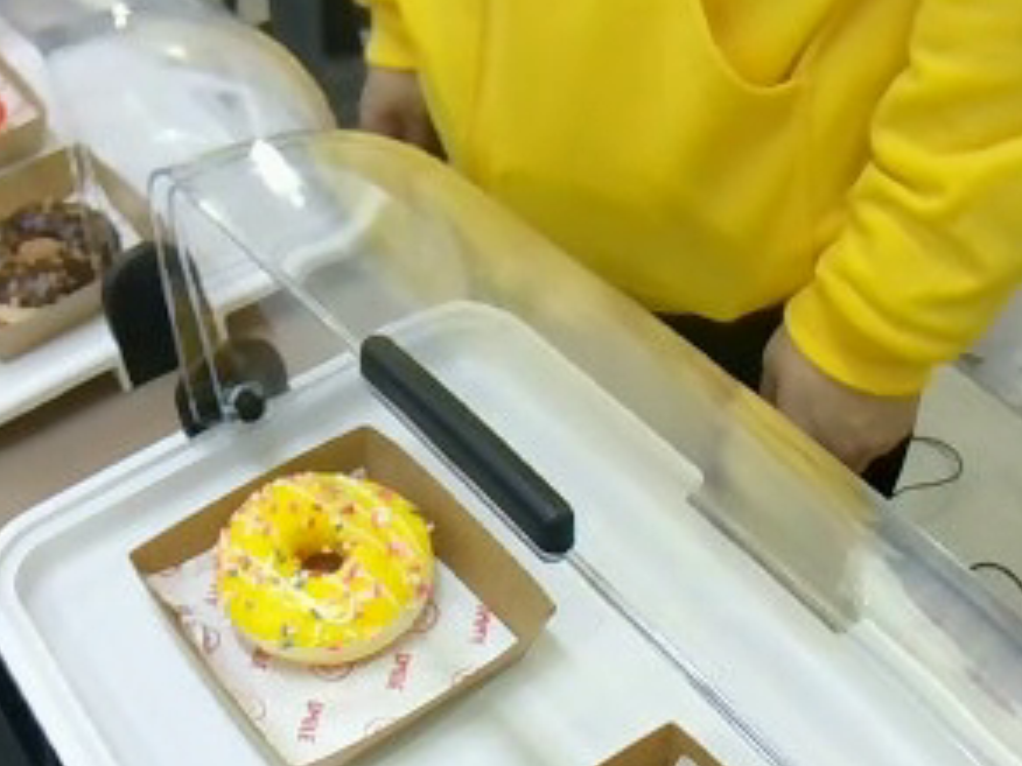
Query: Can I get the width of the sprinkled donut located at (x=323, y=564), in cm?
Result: approximately 9.1 centimeters
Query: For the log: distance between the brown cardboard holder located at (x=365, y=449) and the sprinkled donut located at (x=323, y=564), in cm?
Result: approximately 7.3 centimeters
